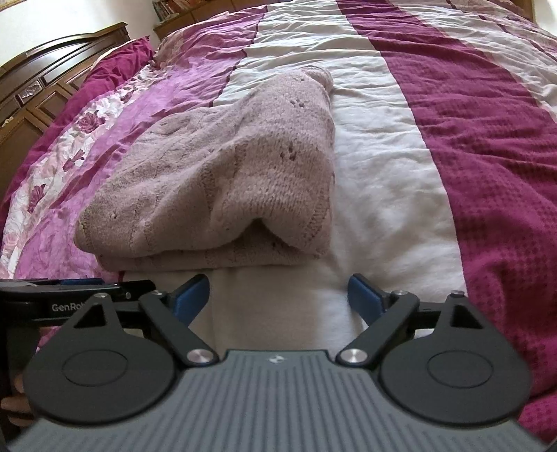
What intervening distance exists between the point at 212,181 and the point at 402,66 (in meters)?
0.320

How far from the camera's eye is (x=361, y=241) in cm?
15.6

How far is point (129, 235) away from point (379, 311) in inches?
6.83

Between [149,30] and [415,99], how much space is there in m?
2.651

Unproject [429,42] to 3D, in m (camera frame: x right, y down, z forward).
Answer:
(0.280, -0.325, 0.338)

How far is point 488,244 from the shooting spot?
0.407 feet

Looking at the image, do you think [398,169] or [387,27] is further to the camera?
[387,27]

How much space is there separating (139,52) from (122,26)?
2.949 ft

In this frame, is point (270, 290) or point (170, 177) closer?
point (270, 290)

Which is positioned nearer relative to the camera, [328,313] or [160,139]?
[328,313]

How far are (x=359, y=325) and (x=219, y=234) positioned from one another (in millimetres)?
97

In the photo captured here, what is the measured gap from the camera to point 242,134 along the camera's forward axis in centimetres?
15.2

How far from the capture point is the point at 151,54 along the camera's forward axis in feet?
3.549

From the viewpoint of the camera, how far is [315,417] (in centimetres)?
3.8

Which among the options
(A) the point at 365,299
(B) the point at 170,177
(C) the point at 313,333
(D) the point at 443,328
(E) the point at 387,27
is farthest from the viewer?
(E) the point at 387,27

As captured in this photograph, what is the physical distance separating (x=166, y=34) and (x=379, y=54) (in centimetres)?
248.3

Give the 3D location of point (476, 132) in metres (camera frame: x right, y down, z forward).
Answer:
(0.182, -0.077, 0.177)

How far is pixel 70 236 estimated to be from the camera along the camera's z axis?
0.917ft

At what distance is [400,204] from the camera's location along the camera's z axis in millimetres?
158

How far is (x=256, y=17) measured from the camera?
0.808 meters

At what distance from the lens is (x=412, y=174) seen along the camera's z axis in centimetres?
16.9

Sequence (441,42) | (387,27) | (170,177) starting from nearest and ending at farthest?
1. (170,177)
2. (441,42)
3. (387,27)

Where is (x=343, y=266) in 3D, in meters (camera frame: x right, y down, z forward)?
(0.041, 0.031, 0.159)
